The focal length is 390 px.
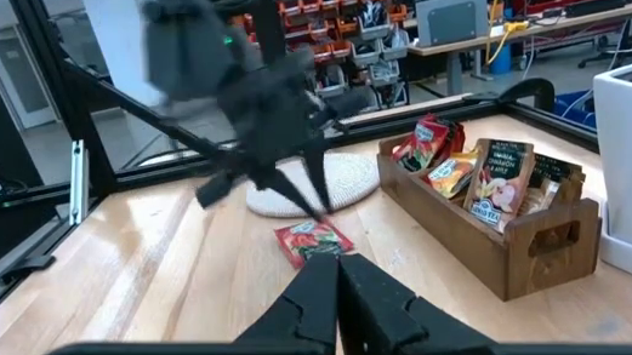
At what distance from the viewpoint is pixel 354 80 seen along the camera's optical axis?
2178 millimetres

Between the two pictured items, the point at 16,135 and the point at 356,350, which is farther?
the point at 16,135

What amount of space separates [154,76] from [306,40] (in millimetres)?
1894

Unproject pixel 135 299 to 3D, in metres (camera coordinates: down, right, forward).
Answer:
(0.123, -0.181, 0.381)

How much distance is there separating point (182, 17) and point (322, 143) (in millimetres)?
149

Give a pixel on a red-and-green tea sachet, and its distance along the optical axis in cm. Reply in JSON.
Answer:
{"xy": [313, 240], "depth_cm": 41.9}

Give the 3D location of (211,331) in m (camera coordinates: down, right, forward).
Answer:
(0.130, -0.088, 0.324)

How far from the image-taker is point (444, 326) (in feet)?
0.210

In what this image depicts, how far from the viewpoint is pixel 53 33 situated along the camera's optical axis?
1.900 ft

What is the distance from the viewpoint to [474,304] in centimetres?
30.5

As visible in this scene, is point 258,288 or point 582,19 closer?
point 258,288

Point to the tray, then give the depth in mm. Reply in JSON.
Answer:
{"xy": [487, 247], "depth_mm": 309}

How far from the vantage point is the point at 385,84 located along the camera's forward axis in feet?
7.094

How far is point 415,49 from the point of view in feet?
6.752

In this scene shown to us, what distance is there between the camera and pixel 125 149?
11.168ft

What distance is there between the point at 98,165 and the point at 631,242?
707mm

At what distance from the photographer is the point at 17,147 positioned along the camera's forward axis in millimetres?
2567

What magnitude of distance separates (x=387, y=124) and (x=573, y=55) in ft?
13.038

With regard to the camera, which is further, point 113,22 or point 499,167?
point 113,22
